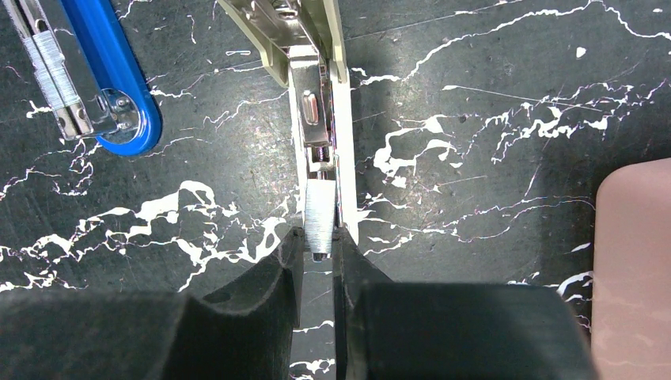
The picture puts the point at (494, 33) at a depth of 16.0cm.
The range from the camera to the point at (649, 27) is 15.4cm.
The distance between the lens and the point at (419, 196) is 18.7cm.
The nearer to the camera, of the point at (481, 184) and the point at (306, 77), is the point at (306, 77).
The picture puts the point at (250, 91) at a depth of 17.7cm.
